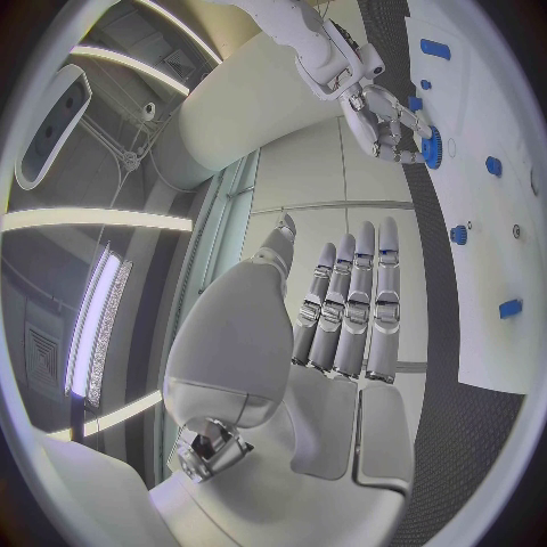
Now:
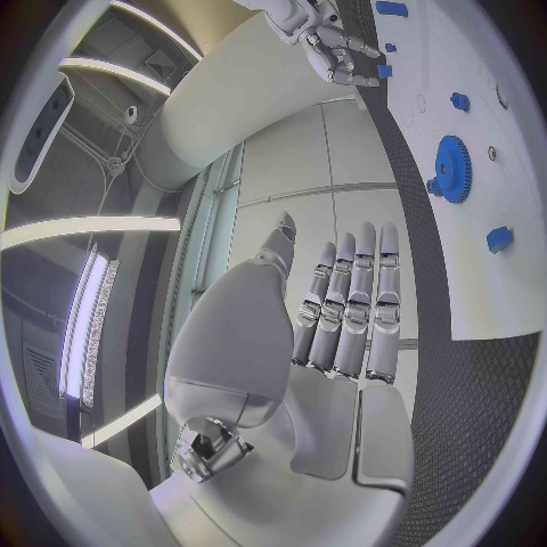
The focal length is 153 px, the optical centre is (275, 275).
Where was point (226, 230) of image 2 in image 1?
[237, 235]
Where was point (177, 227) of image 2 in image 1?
[188, 227]
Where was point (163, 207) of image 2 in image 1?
[176, 206]
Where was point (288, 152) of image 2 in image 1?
[304, 162]
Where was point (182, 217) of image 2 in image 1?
[195, 217]
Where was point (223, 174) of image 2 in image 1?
[237, 179]
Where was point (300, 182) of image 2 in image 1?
[314, 195]
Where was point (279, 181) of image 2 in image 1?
[293, 192]
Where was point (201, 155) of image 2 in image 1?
[216, 158]
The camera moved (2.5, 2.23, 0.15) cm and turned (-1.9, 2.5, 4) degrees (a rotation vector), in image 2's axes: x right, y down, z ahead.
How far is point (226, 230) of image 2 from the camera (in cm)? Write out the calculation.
Same point in image 1: (237, 235)
Lens distortion: too large to triangulate
Estimated depth ≈ 180.3 cm
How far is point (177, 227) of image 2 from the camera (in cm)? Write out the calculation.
Same point in image 1: (188, 227)
Lens distortion: too large to triangulate
Estimated depth ≈ 132.3 cm
